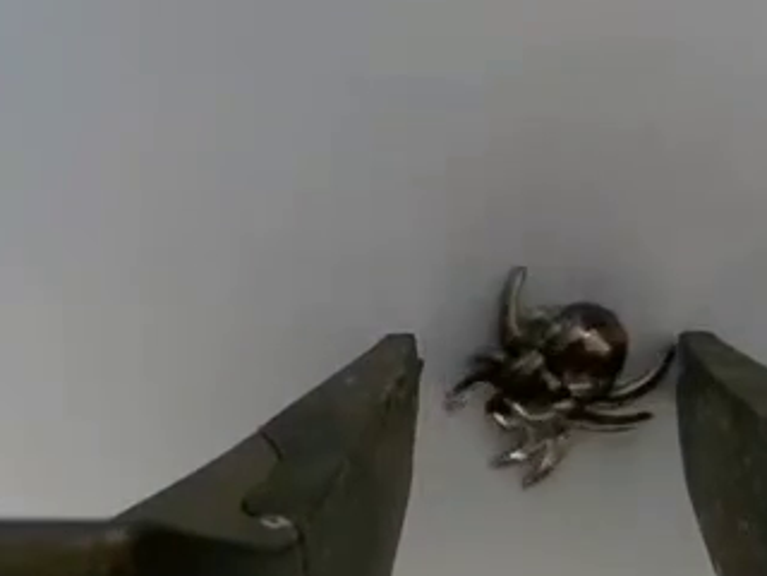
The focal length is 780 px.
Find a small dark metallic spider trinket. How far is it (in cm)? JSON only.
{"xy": [547, 370], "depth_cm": 11.0}
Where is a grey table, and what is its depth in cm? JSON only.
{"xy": [159, 166], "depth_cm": 11.5}
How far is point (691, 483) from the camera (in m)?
0.099
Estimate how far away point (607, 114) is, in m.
0.106
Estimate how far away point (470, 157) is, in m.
0.109
